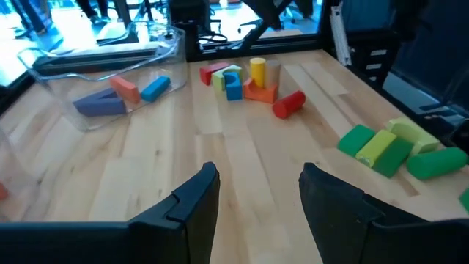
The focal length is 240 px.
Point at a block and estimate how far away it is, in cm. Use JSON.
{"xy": [207, 70], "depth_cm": 50.6}
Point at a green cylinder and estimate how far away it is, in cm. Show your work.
Pixel: (430, 164)
Opposite edges: (434, 152), (440, 175)
Span in pixels = √((440 - 434)² + (175 - 152)²) = 24 px
Actual span ≈ 3.0 cm
Depth = focal length × actual span / span in pixels = 240 × 3.0 / 24 = 30.0 cm
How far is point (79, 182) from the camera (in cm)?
31.7
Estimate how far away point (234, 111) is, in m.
0.433
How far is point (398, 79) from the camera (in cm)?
223.1
